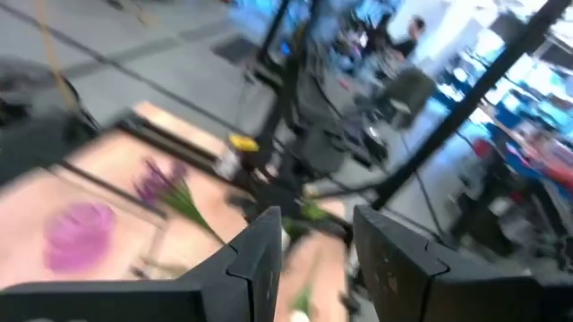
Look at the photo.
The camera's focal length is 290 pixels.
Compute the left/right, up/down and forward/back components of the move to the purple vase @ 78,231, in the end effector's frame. Left: 0.252 metres; down: 0.129 metres; forward: 0.185 metres.
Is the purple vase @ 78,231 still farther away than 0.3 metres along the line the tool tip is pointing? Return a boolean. False
